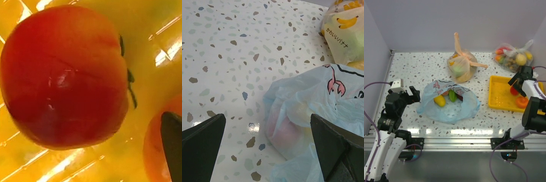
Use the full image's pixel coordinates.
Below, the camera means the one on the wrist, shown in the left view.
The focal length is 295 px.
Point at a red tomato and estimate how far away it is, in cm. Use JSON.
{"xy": [62, 86], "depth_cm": 12.9}
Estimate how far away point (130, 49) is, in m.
0.20
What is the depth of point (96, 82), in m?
0.13
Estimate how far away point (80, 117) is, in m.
0.13
